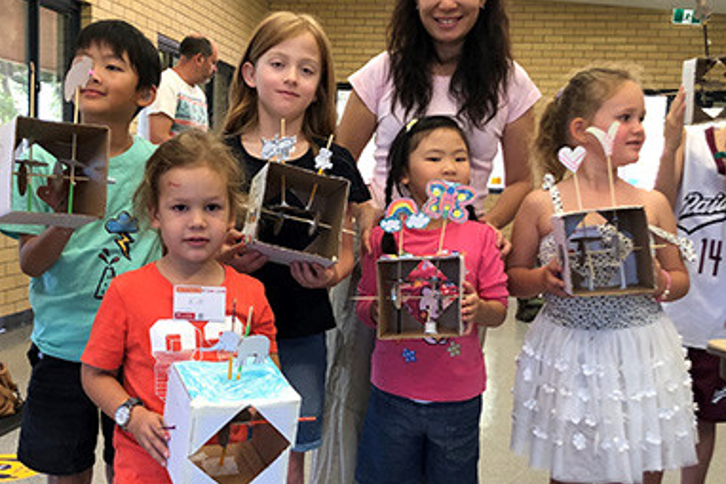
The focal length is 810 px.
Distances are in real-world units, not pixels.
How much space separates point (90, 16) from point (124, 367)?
16.1 feet

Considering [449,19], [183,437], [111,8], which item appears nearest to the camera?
[183,437]

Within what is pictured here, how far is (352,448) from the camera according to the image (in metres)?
1.99

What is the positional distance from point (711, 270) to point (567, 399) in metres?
0.80

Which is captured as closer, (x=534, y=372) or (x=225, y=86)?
(x=534, y=372)

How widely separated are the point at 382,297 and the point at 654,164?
25.5 ft

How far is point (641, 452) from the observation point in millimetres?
1695

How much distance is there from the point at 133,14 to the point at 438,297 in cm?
542

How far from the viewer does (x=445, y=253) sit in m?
1.63

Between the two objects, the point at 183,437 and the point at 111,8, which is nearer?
the point at 183,437

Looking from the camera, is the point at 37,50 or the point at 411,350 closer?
the point at 411,350

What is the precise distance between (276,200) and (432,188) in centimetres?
34

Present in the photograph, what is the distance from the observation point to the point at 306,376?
1754 mm

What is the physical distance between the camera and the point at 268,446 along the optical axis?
1.15 m

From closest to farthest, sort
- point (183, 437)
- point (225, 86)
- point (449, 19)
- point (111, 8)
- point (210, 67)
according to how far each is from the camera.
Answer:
point (183, 437) < point (449, 19) < point (210, 67) < point (111, 8) < point (225, 86)

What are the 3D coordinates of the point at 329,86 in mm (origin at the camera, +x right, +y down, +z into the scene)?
(-75, -346, 1831)

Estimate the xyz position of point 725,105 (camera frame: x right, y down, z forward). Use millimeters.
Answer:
(903, -340, 2069)

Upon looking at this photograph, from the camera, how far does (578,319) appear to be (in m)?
1.78

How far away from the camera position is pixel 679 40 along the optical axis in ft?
30.9

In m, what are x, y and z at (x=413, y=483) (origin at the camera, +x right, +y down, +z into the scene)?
(0.12, 0.56, 1.85)

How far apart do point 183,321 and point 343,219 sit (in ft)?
1.26

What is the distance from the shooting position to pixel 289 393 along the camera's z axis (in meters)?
1.15

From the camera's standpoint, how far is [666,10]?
30.8 feet
